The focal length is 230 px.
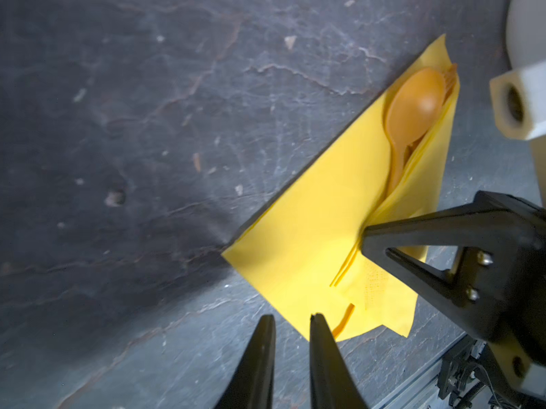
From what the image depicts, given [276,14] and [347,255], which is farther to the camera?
[347,255]

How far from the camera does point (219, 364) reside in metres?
0.13

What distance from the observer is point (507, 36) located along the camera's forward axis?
18.7 cm

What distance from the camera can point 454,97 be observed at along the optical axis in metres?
0.15

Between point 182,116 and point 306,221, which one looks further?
point 306,221

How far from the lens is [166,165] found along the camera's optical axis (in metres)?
0.09

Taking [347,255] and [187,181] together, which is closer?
[187,181]

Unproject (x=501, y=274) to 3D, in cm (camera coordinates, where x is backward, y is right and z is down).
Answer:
(-10.7, 11.6, 3.3)

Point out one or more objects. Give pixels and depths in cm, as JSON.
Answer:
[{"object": "round spoon bowl", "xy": [417, 102], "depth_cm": 13.5}]

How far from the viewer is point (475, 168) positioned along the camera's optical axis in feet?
0.73

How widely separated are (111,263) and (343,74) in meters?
0.13

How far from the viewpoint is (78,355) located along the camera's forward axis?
9.4 centimetres

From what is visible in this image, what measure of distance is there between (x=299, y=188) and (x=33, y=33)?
10.5 centimetres

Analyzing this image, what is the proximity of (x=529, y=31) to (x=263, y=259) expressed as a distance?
0.28 metres

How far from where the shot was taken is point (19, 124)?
0.237 ft

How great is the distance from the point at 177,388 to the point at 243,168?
10.5 cm

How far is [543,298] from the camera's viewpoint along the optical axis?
0.10 meters

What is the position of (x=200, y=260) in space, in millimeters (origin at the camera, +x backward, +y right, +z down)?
(-108, -32, 24)
